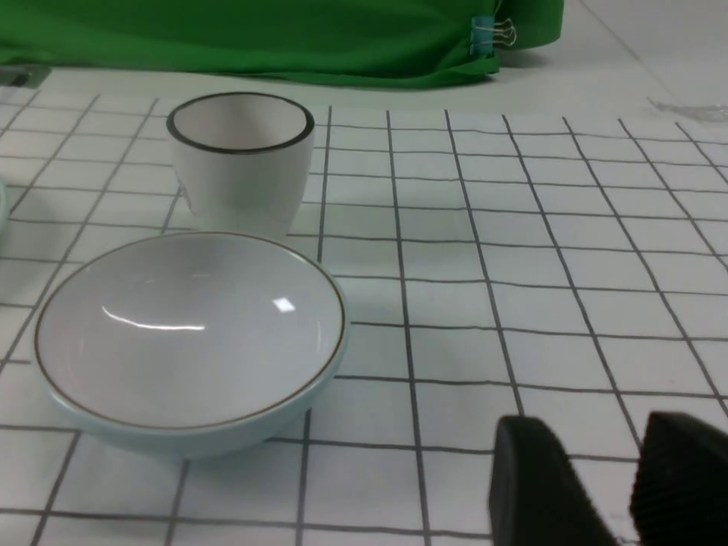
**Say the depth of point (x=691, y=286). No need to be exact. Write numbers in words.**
Sixteen inches

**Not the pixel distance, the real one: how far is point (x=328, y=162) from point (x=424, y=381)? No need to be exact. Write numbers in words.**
Nine inches

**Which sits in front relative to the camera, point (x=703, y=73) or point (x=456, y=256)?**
Point (x=456, y=256)

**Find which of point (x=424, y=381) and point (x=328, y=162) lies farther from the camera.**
Point (x=328, y=162)

